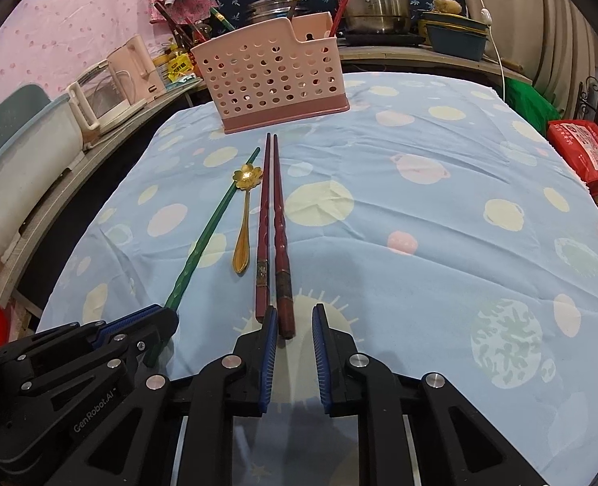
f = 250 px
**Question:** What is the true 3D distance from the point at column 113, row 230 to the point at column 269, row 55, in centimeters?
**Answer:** 28.7 centimeters

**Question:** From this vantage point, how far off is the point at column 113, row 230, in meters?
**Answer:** 0.245 meters

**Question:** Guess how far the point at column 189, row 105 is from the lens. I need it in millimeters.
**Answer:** 674 millimeters

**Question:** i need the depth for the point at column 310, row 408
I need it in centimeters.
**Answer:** 9.8 centimeters

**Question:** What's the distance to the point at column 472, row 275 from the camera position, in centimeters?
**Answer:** 12.0 centimeters

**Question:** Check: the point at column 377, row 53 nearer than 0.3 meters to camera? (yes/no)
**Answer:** no

